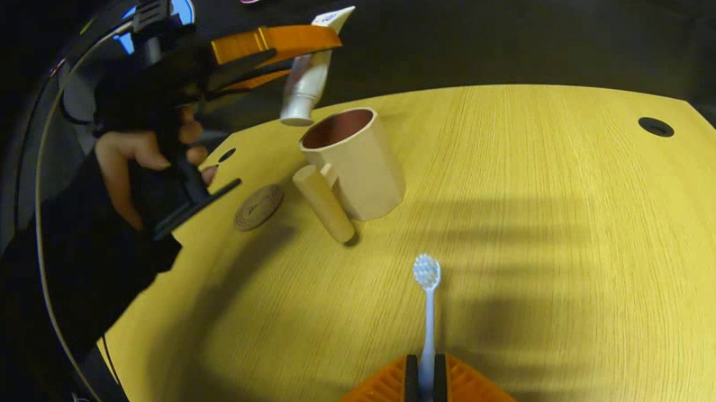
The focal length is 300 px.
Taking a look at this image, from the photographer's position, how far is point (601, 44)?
256 mm

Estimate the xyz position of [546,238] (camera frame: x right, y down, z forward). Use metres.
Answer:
(0.154, 0.033, 0.199)

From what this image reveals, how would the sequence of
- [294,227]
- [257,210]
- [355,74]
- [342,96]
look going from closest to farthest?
1. [294,227]
2. [257,210]
3. [355,74]
4. [342,96]

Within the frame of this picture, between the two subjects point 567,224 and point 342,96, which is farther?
point 342,96

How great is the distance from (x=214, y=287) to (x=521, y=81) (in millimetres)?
588

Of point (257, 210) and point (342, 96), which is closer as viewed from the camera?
point (257, 210)

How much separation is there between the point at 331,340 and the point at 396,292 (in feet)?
0.24

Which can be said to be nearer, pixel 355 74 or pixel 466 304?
pixel 466 304

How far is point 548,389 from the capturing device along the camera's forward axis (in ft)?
0.38

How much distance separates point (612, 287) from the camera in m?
0.14

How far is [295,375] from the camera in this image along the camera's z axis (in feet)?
0.67

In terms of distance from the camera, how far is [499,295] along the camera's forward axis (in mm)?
184

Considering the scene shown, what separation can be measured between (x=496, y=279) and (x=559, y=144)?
0.21 metres

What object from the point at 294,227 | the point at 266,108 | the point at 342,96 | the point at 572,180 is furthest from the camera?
the point at 266,108

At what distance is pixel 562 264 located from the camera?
0.580 ft

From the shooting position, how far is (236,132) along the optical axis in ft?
2.63

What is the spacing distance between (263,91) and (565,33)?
0.61m

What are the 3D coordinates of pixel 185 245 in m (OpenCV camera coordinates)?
(-0.328, 0.079, 0.464)

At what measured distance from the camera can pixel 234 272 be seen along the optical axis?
13.41 inches

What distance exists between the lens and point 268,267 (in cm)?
32.0

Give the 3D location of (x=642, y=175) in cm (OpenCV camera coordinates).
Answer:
(29.0, -4.4, 19.2)

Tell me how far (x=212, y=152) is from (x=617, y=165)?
983mm

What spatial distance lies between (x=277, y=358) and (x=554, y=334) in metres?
0.23
